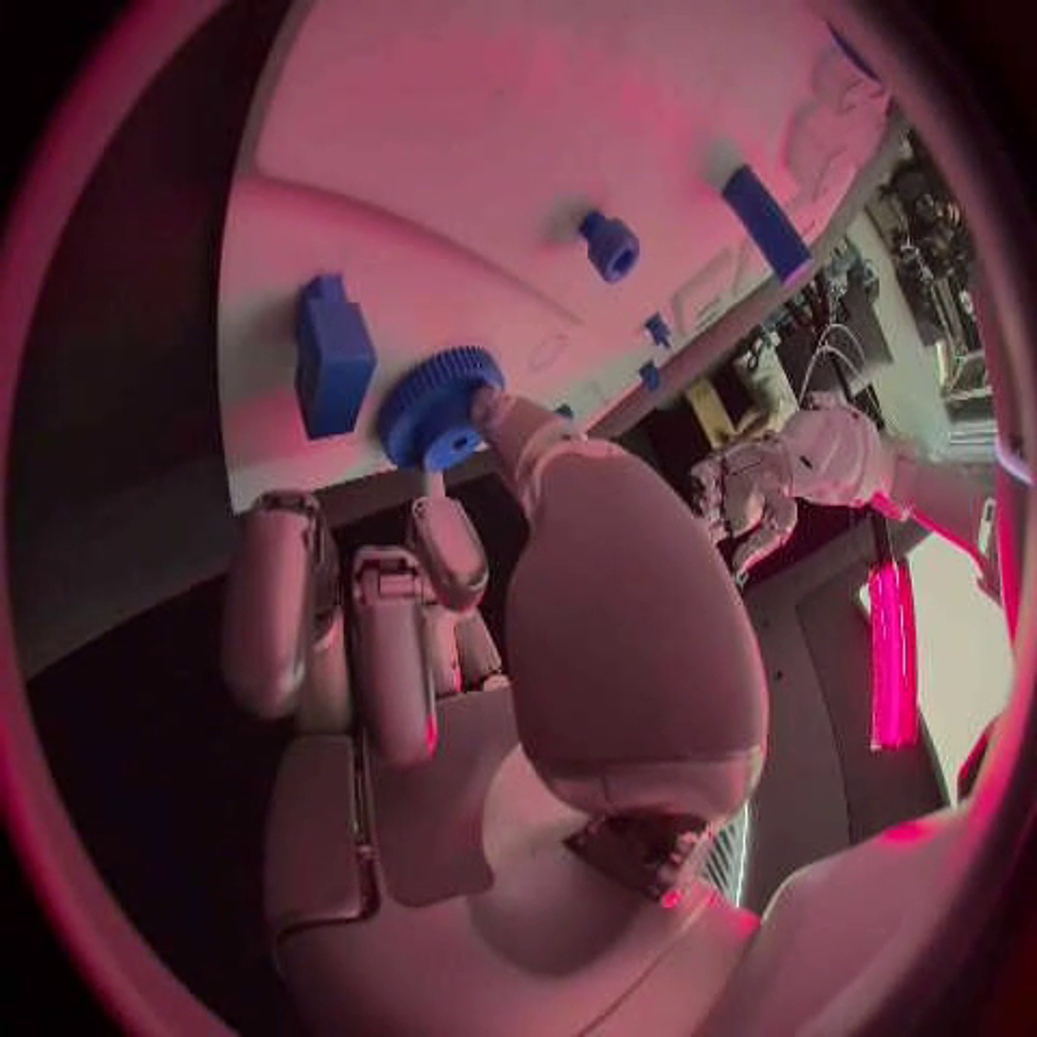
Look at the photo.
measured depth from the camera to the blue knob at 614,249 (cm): 6
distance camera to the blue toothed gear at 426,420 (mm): 115
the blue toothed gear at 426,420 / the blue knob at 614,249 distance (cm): 9
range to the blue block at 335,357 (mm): 50
